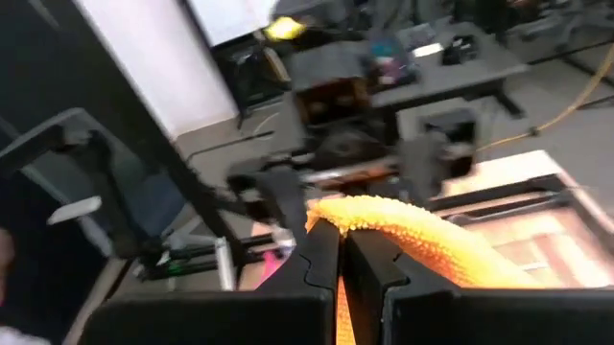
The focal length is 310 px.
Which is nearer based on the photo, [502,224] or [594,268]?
[594,268]

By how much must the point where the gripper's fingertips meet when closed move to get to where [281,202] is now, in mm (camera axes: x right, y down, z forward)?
(-31, 0, 96)

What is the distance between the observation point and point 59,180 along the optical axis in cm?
169.2

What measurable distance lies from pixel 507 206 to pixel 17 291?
218.2 centimetres

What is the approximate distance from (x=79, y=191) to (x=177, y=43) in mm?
2052

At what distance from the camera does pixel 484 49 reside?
984 mm

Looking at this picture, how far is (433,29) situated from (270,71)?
2629mm

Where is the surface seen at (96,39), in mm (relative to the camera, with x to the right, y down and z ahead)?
(-314, -195, 448)

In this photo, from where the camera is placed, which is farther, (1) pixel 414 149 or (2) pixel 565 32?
(2) pixel 565 32

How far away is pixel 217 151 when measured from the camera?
11.133ft

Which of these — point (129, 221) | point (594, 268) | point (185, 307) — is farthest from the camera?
point (129, 221)

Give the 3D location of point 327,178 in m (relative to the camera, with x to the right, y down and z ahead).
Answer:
(0.011, 0.003, 0.225)

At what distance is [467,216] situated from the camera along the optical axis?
670mm

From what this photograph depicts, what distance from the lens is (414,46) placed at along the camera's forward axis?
115.9cm

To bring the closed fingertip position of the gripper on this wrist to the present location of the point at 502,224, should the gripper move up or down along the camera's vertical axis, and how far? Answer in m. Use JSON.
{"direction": "down", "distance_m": 0.088}

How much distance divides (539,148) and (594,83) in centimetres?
88.0

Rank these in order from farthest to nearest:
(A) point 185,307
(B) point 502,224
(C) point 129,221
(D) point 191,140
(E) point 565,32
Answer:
(D) point 191,140
(E) point 565,32
(C) point 129,221
(B) point 502,224
(A) point 185,307

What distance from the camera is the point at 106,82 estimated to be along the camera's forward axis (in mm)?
478

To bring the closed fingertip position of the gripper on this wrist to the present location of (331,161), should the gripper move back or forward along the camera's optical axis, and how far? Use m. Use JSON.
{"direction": "forward", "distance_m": 0.114}

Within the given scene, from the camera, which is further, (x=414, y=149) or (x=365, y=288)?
(x=414, y=149)

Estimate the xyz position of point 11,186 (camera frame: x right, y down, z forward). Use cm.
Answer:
(-160.1, 6.6, 163.8)

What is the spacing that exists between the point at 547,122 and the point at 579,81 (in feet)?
1.97

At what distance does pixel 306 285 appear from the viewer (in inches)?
2.38

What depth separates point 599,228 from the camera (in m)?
0.56

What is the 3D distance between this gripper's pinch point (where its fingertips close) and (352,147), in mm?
117

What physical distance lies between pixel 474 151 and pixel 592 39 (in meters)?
3.72

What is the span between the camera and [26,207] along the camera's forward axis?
168.2 centimetres
